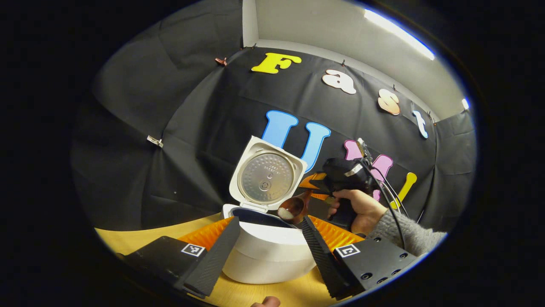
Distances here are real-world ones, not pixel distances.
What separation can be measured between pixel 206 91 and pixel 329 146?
0.786m

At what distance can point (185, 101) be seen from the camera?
0.594 m

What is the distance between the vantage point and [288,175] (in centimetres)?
48.4

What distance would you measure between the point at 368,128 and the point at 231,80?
2.917 feet

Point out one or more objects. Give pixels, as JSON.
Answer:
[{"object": "counter", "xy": [140, 236]}, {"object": "open rice cooker", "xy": [267, 251]}, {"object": "wooden spoon", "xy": [295, 207]}]

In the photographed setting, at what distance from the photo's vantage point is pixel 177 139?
1.939 feet

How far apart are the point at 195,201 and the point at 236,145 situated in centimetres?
42.1

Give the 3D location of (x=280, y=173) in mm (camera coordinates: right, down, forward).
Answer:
(30, 62, 476)

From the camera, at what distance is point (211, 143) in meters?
0.659

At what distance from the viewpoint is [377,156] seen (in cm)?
57.2

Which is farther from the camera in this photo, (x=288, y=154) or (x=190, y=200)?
(x=190, y=200)

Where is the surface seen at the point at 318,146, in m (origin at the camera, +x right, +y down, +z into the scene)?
(0.218, -0.063, 0.615)

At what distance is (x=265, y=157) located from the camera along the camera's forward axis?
45.1 cm

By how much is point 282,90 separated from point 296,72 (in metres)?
0.243

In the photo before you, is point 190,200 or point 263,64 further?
point 263,64

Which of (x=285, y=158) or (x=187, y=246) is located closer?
(x=187, y=246)

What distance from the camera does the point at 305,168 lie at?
491 mm

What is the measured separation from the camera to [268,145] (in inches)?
17.29
